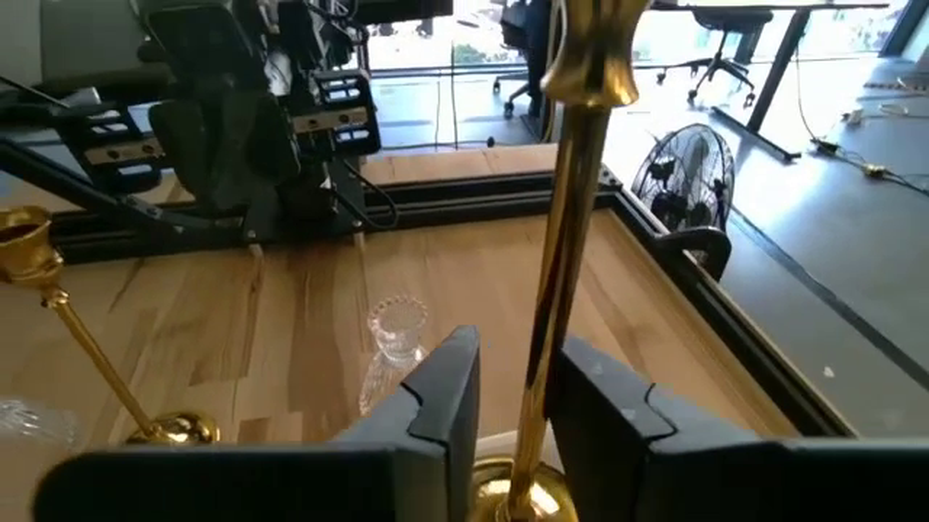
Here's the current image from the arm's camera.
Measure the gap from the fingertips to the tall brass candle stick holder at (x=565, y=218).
About 5 cm.

